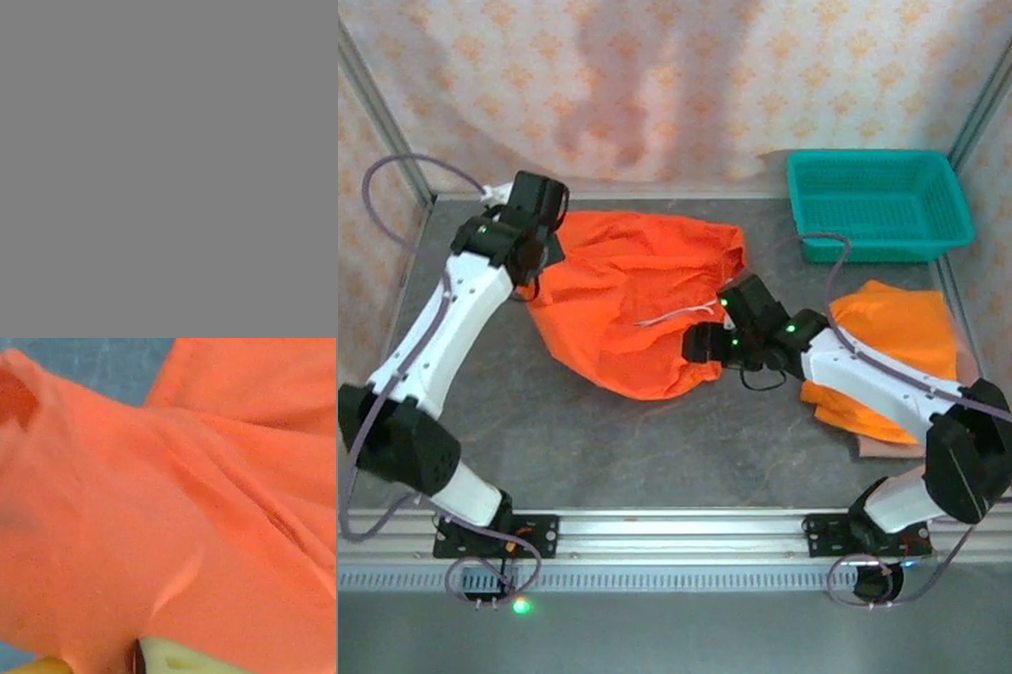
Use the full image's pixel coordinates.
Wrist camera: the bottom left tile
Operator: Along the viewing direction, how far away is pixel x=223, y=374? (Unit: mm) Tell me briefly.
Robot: The depth of pixel x=223, y=374 is 389 mm.
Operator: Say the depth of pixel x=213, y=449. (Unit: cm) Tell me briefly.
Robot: The depth of pixel x=213, y=449 is 34.9 cm.
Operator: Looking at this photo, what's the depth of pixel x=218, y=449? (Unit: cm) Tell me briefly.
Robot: Relative to the camera, pixel x=218, y=449 sits at a depth of 34.9 cm.
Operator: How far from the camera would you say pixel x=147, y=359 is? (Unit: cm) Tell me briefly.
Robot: The range from the camera to pixel x=147, y=359 is 39.0 cm.
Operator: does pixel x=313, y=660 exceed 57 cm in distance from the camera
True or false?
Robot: False
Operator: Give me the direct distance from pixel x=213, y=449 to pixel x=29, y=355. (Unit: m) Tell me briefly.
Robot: The direct distance between pixel x=213, y=449 and pixel x=29, y=355 works out to 0.167 m.
